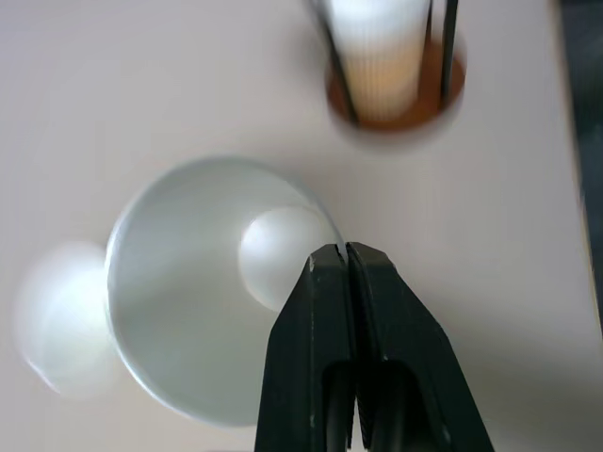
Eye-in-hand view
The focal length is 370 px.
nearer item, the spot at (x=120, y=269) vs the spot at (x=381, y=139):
the spot at (x=120, y=269)
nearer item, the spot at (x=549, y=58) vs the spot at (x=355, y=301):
the spot at (x=355, y=301)
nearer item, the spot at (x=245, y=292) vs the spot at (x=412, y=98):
the spot at (x=245, y=292)
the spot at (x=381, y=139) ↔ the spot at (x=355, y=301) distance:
8.6 in
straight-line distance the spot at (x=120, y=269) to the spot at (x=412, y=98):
8.6 in
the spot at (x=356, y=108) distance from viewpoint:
10.1 in
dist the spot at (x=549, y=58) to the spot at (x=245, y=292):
10.3 in
